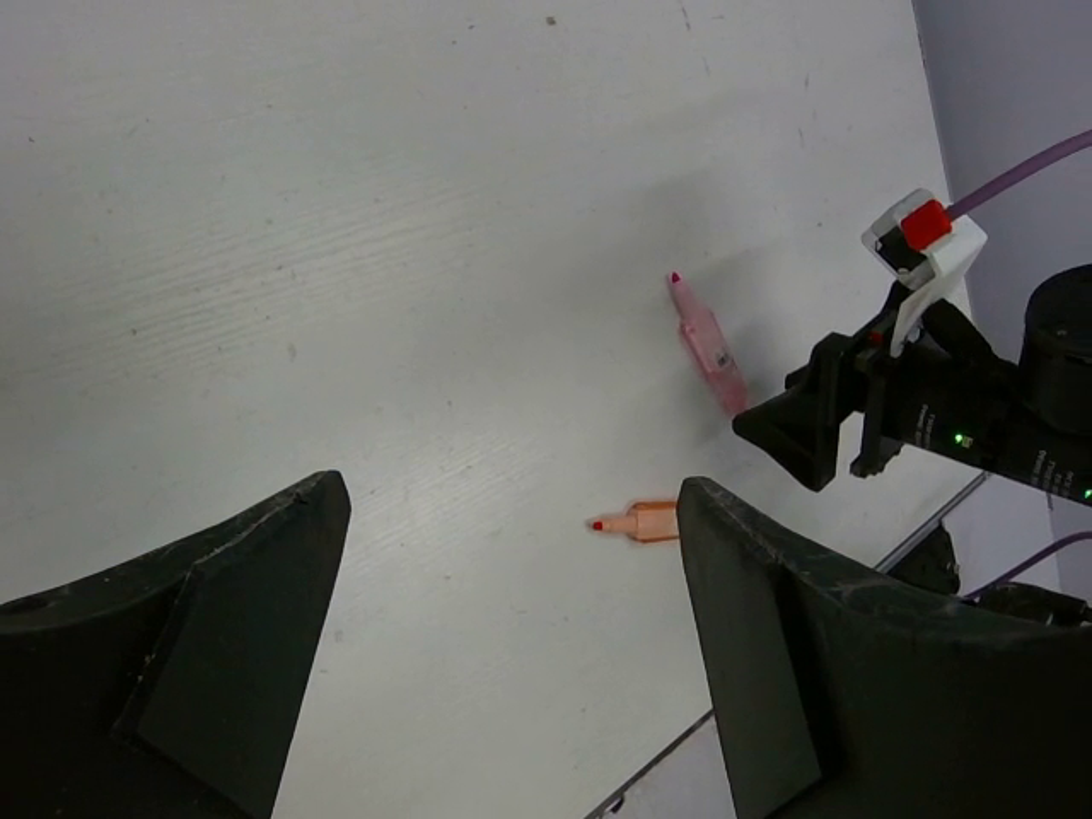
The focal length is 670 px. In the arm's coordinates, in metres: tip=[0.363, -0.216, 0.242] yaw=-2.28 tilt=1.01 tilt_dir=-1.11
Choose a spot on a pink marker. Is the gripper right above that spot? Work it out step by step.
Pink marker: pixel (700, 328)
Spot straight below the gripper: (296, 452)
Gap right in the picture ≈ 0.264 m
Gap up in the picture ≈ 0.080 m
Picture right, in the arm's axes = (cos(yaw), sin(yaw)) = (cos(-2.28), sin(-2.28)) = (-0.651, -0.759)
Picture up, in the arm's axes = (-sin(yaw), cos(yaw)) = (0.759, -0.651)
Move = gap right · picture right + gap up · picture up = 0.264 · (-0.651, -0.759) + 0.080 · (0.759, -0.651) = (-0.111, -0.252) m
New position = tip + move = (0.363, -0.216) + (-0.111, -0.252) = (0.252, -0.468) m
Length of the move = √((-0.111)² + (-0.252)²) = 0.275 m
Lined up (within 0.02 m)? 0.275 ≥ 0.02, so no
